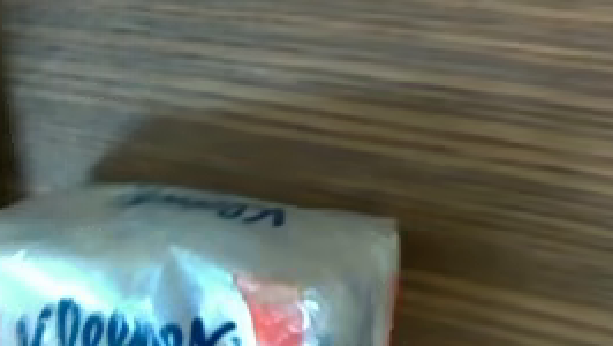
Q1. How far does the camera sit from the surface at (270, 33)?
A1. 9.4 centimetres

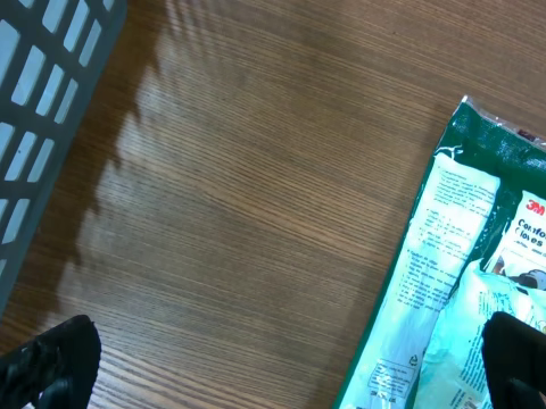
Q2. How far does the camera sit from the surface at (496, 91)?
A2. 28.7 centimetres

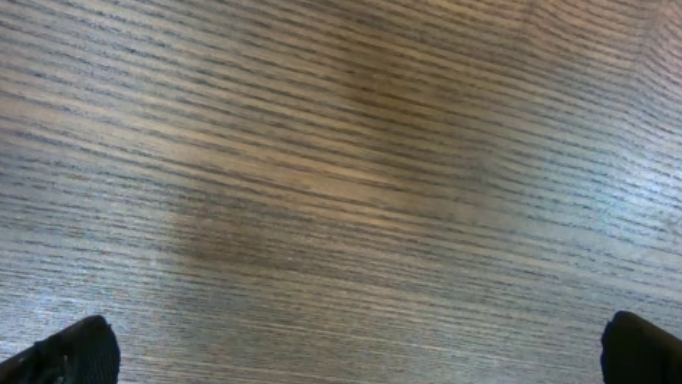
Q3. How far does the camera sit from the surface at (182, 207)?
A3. 12.3 centimetres

